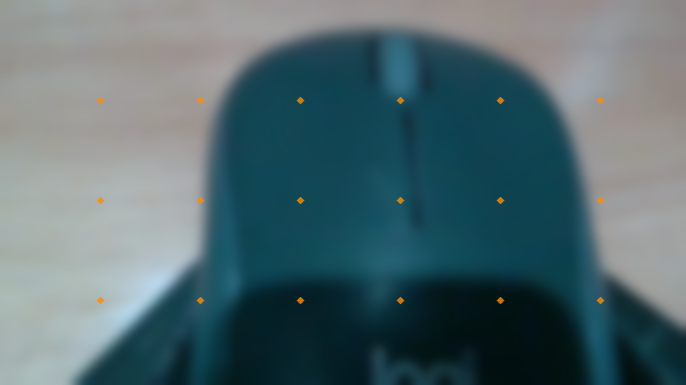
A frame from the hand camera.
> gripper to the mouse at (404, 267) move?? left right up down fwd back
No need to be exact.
0 cm right / 2 cm up / 2 cm back
